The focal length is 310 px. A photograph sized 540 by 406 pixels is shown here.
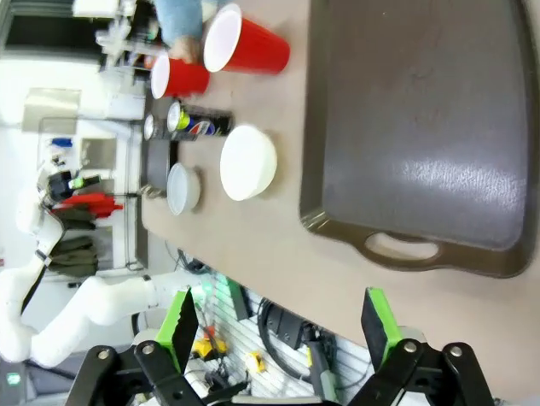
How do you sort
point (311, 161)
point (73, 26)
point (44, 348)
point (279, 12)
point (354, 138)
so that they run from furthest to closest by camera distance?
point (73, 26)
point (44, 348)
point (279, 12)
point (311, 161)
point (354, 138)

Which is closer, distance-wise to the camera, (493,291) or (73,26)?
(493,291)

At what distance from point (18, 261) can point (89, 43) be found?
8.709 feet

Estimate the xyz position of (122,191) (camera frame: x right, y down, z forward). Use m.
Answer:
(-1.811, -0.152, 3.514)

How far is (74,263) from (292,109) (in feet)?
13.274

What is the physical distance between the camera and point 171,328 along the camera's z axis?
10.2 centimetres

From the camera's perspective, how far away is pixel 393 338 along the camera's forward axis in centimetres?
9.1

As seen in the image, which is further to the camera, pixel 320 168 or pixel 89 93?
pixel 89 93

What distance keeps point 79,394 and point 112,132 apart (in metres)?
3.808

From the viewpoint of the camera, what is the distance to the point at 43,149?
276.3 centimetres

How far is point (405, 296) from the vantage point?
12.16 inches

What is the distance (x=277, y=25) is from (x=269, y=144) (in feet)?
0.700

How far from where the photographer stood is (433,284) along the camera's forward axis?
0.928ft

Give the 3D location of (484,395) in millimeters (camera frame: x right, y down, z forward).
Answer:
(61, 54, 60)

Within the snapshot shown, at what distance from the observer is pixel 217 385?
2.791 ft

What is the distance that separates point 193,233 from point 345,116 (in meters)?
0.473

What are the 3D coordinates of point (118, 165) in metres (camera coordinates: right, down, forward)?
(-1.835, -0.459, 3.428)

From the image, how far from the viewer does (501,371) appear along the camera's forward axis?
0.213 metres

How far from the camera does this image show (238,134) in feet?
1.546

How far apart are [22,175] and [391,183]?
12.063 ft

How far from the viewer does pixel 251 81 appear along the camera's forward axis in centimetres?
52.1

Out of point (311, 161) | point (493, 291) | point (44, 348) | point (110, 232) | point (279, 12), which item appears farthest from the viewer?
point (110, 232)

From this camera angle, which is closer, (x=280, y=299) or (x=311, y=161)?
(x=311, y=161)
